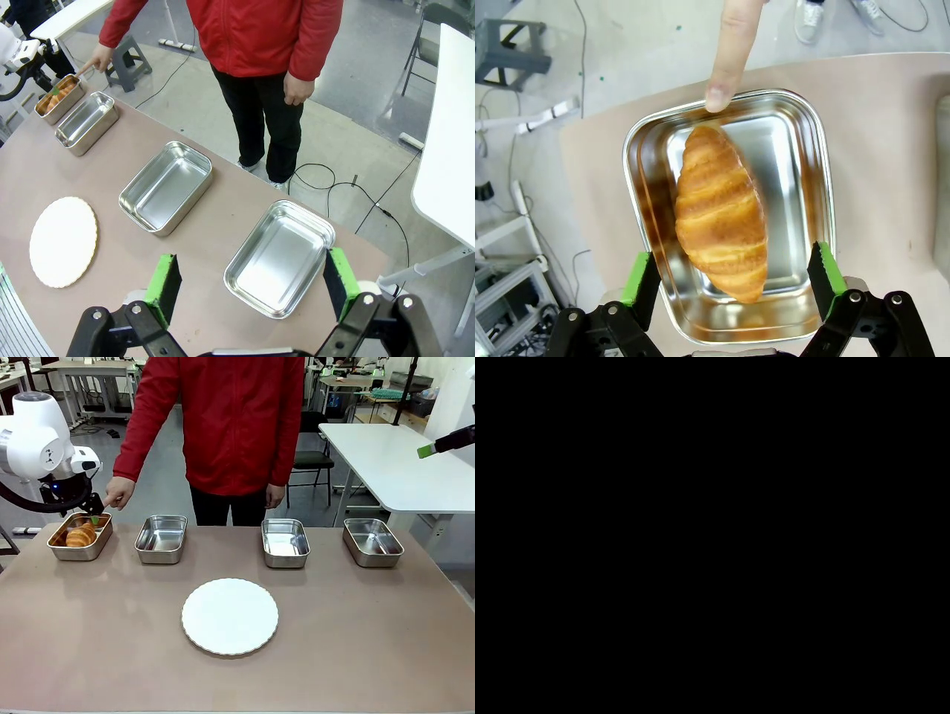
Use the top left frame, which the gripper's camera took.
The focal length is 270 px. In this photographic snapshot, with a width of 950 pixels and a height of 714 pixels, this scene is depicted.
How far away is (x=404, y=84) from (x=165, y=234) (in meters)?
2.110

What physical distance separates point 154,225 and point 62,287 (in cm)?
26.9

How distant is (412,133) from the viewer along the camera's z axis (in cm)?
162.4

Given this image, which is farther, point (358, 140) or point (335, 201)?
point (358, 140)

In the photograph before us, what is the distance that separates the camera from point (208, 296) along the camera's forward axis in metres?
0.453

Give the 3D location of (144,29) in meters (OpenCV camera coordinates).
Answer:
(-1.127, -1.854, 2.713)

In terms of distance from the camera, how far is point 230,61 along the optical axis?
0.724 meters

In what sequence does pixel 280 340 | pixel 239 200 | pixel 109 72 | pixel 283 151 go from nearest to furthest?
pixel 280 340 < pixel 239 200 < pixel 283 151 < pixel 109 72

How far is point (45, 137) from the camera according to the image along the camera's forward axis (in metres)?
0.709

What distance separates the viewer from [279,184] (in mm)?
1528

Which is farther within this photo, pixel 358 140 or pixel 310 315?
pixel 358 140

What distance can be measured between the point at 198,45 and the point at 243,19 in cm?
202.0

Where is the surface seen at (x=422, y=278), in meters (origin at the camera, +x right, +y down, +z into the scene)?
(1.011, 0.517, 1.157)

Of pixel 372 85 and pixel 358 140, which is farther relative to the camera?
pixel 372 85

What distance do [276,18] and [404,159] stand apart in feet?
4.727

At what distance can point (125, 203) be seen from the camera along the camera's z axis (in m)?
0.516

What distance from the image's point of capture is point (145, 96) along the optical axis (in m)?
2.066

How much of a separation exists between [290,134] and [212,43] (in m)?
0.534

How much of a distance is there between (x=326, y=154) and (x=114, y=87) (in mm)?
1942

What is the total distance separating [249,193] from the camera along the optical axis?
21.38 inches

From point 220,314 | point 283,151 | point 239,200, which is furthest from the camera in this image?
point 283,151

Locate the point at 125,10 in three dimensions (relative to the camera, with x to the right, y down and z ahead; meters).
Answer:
(-0.320, -0.491, 0.603)

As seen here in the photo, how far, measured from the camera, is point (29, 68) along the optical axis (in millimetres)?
531
